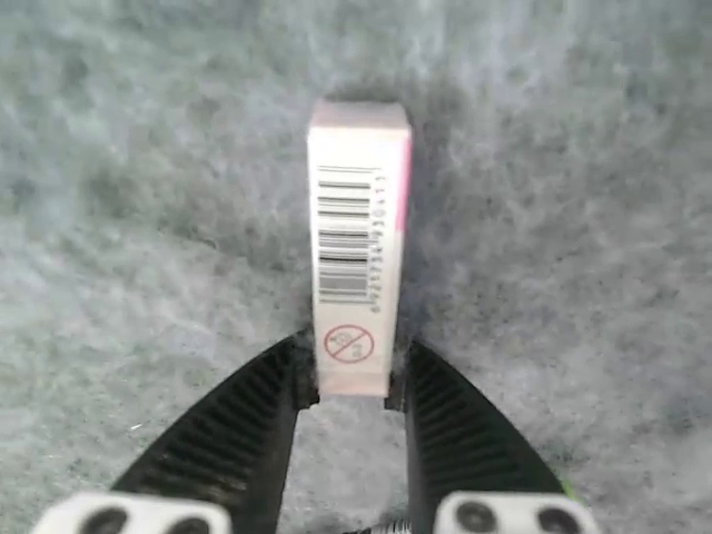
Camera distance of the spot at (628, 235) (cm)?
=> Roughly 9.9 centimetres.
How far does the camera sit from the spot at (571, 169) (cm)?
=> Roughly 9.3 centimetres.
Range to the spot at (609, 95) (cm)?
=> Roughly 8.6 centimetres.
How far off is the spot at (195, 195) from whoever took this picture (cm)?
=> Roughly 10.0 centimetres.
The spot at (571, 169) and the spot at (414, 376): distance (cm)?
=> Roughly 5.4 centimetres.
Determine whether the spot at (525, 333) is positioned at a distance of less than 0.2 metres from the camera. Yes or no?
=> Yes.
